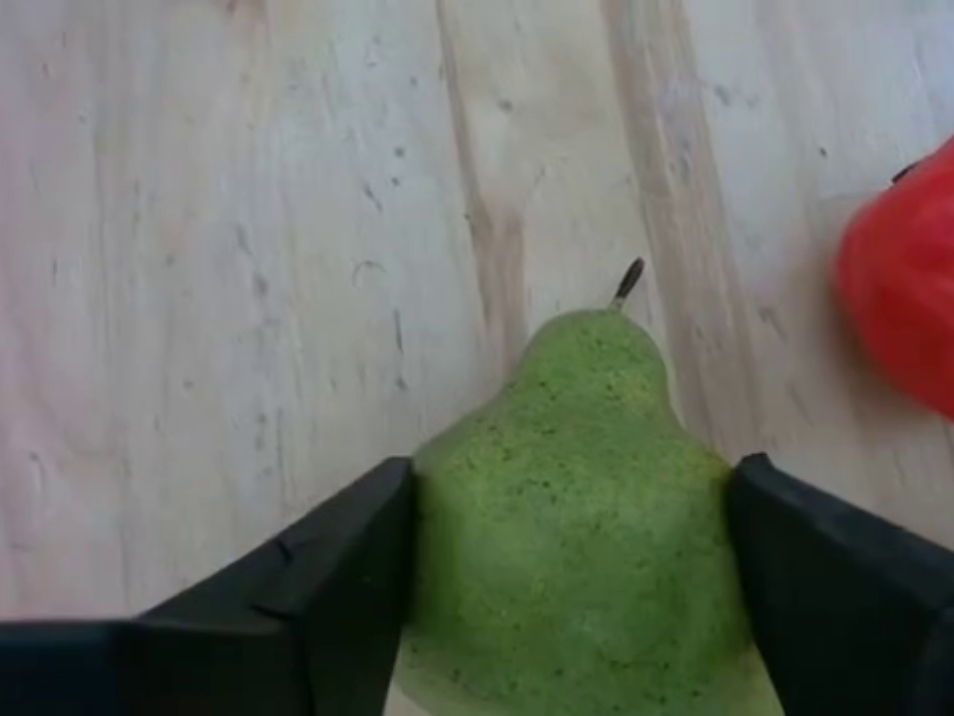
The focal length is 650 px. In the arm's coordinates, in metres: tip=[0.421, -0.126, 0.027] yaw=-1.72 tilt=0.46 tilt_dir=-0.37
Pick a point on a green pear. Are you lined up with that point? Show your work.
Green pear: pixel (583, 522)
Spot straight below the gripper: (561, 477)
Error right in the image ≈ 0.000 m
Error up in the image ≈ -0.005 m
Image right, in the arm's axes = (cos(yaw), sin(yaw)) = (cos(-1.72), sin(-1.72)) = (-0.149, -0.989)
Image up, in the arm's axes = (-sin(yaw), cos(yaw)) = (0.989, -0.149)
Move = error right · image right + error up · image up = 0.000 · (-0.149, -0.989) + (-0.005) · (0.989, -0.149) = (-0.005, 0.001) m
Target = tip + move = (0.421, -0.126) + (-0.005, 0.001) = (0.416, -0.125) m
Distance to move = √((-0.005)² + 0.001²) = 0.005 m
Lined up (within 0.02 m)? 0.005 < 0.02, so yes
